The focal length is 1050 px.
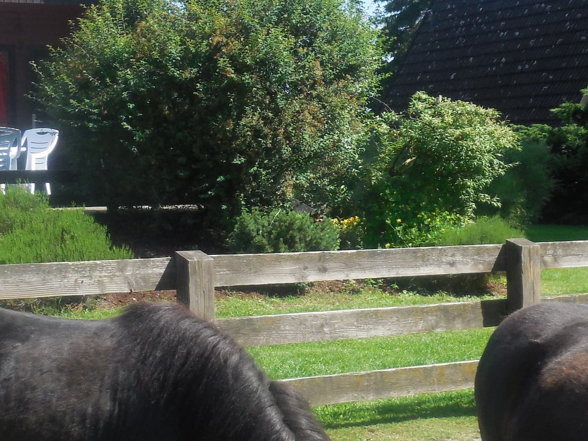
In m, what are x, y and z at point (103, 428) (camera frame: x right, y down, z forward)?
(-0.68, 0.75, 3.90)

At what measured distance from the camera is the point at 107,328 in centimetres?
420

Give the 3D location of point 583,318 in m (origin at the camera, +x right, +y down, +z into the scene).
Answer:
(1.15, 0.39, 4.08)

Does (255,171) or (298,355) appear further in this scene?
(255,171)

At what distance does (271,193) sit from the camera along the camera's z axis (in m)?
12.8

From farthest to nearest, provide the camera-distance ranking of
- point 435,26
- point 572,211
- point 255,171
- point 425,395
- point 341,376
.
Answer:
1. point 435,26
2. point 572,211
3. point 255,171
4. point 425,395
5. point 341,376

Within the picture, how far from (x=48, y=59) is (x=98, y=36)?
3695 mm

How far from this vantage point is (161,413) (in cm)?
386

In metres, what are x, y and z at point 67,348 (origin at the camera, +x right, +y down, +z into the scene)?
(-0.84, 0.48, 4.06)

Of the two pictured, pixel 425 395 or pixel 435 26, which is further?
pixel 435 26

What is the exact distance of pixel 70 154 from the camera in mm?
13567

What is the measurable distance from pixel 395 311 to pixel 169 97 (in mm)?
6337

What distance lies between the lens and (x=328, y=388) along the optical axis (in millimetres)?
6752

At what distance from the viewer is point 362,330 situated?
22.8 feet

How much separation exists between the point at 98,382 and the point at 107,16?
10.8 m

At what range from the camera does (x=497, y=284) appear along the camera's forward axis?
12351mm

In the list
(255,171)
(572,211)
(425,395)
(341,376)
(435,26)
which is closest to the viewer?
(341,376)

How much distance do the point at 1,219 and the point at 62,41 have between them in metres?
5.45

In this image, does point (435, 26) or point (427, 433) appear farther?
point (435, 26)

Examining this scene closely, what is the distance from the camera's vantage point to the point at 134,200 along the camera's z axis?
42.9ft

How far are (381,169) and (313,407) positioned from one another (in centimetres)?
706

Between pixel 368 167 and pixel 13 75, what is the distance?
7.20m

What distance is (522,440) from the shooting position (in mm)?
3698
